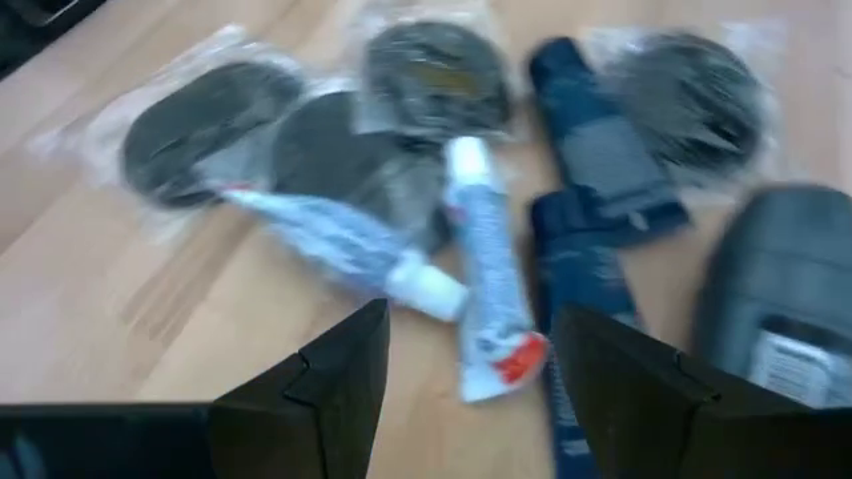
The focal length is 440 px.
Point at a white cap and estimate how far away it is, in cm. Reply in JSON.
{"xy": [421, 286], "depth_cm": 15.8}
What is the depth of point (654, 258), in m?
0.181
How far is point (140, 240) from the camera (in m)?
0.190
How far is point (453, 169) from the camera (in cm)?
18.8
